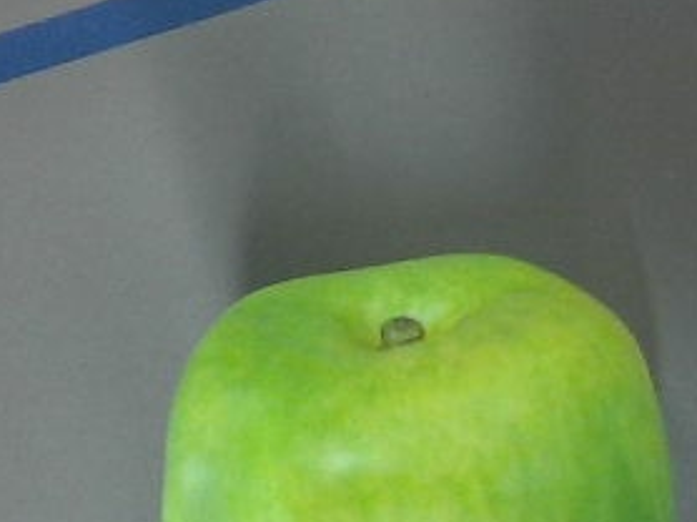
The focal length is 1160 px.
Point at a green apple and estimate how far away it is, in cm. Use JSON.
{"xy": [419, 488], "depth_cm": 16.3}
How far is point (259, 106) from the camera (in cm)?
23.0
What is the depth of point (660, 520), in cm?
18.1
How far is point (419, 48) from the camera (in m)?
0.226
